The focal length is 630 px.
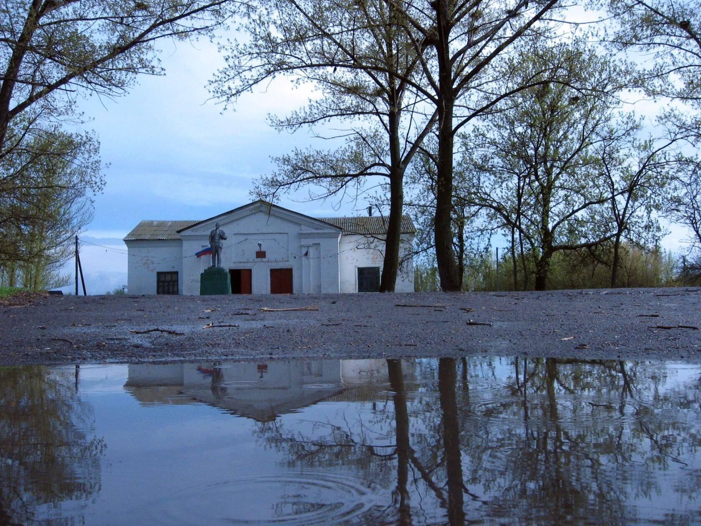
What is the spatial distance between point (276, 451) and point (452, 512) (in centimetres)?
85

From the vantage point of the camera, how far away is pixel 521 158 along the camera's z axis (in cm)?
3128

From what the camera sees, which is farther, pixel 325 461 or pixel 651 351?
pixel 651 351

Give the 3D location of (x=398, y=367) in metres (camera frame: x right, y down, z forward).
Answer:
(0.35, 0.76, 4.58)

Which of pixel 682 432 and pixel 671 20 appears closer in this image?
pixel 682 432

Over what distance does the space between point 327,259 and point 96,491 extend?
1580 inches

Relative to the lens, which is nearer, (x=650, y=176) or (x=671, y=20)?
(x=671, y=20)

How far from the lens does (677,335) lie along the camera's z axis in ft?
19.6

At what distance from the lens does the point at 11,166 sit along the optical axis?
20.0 meters

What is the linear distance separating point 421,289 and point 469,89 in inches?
1268

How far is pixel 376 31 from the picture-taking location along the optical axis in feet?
48.3

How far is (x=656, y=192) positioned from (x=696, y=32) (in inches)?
547

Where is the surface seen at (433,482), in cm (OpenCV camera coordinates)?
(27, 72, 206)

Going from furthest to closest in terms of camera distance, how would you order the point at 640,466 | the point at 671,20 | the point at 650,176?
the point at 650,176, the point at 671,20, the point at 640,466

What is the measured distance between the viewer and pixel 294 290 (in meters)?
42.0

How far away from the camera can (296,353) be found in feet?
18.1

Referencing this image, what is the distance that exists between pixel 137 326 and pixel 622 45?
52.7ft

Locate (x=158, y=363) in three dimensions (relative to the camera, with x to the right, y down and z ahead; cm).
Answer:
(-159, 83, 520)

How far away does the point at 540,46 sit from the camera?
16578 millimetres

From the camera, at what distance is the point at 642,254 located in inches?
1324

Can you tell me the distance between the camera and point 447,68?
1506cm

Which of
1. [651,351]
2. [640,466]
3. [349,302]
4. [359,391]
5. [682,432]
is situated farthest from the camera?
[349,302]

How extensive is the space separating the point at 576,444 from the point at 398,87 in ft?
60.6
